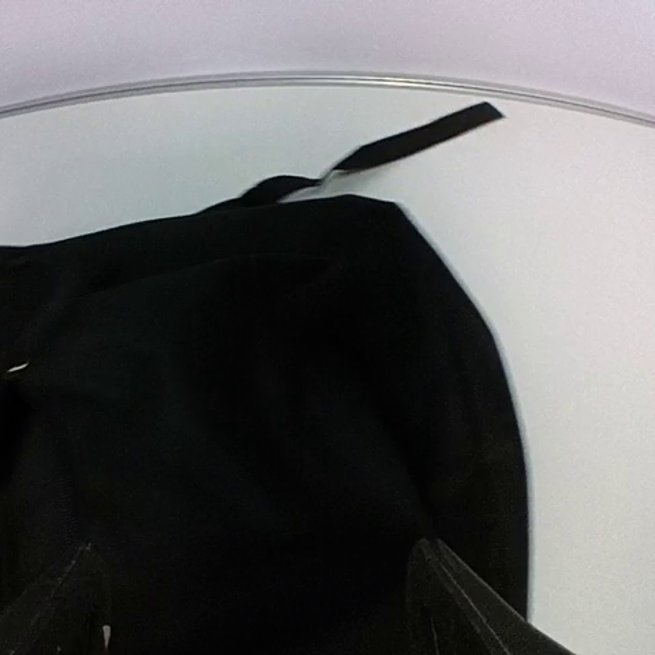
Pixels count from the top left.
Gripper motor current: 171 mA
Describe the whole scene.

A black fabric item, possibly a bag, lies on a smooth white surface with a thin strap sticking out from its top edge. Dark gripper fingers reach in from the bottom of the picture. Behind the item, a curved rim separates the white surface from a pale lilac background.

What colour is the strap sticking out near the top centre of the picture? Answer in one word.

Black

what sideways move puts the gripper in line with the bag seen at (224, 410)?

Left 23 mm

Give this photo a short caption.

Black fabric item on white surface

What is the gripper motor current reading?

The gripper motor current is 171 mA.

